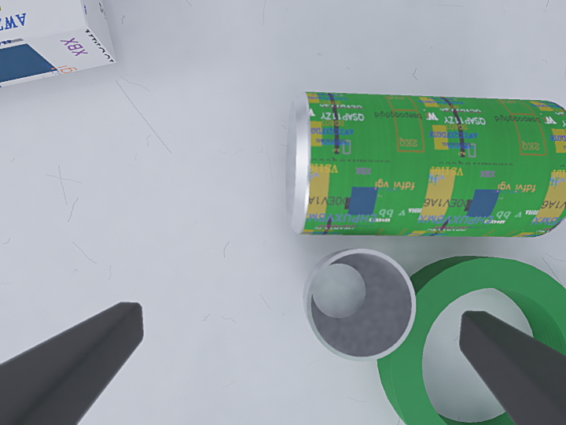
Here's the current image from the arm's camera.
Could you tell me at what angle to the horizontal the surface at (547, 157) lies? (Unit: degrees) 0 deg
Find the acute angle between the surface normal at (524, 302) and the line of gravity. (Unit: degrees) 90 deg
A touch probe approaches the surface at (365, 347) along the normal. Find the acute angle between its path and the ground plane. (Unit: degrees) 2 deg
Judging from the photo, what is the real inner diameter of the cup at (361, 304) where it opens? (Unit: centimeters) 4 cm
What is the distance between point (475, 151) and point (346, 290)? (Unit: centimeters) 10 cm
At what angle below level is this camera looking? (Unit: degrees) 84 deg
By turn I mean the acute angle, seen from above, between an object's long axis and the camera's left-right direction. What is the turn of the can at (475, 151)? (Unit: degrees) 1 deg
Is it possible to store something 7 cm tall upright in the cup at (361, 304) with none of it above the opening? no
